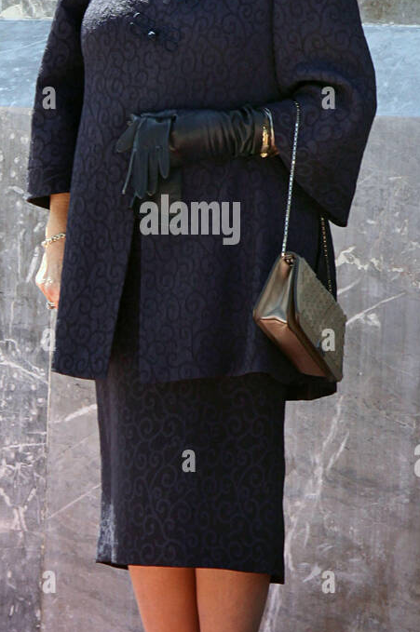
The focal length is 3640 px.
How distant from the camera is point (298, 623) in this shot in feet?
29.6

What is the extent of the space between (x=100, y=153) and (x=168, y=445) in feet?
2.03

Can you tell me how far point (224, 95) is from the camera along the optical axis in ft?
23.2

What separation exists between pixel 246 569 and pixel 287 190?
0.75m

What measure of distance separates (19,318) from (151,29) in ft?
7.38

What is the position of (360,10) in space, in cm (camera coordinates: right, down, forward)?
(40, -80, 955)

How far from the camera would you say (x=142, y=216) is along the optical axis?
7103mm

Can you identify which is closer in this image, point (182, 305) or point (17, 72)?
point (182, 305)

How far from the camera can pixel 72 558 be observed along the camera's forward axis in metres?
9.14

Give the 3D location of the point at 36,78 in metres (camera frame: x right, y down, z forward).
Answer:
(-0.41, -0.56, 8.60)

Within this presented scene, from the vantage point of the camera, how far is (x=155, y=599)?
708 cm

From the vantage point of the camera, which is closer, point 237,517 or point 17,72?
point 237,517

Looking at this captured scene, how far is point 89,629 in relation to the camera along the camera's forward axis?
29.8 feet

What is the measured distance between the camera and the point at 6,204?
9.33 meters

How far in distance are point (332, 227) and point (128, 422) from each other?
2.37 metres

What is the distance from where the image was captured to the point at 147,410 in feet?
23.1

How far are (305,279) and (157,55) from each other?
24.4 inches

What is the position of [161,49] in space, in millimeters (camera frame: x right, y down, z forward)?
(-94, -519, 7094)

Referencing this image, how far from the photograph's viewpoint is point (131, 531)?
7006 mm

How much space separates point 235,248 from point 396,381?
2.14 metres

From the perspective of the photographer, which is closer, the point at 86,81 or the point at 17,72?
the point at 86,81
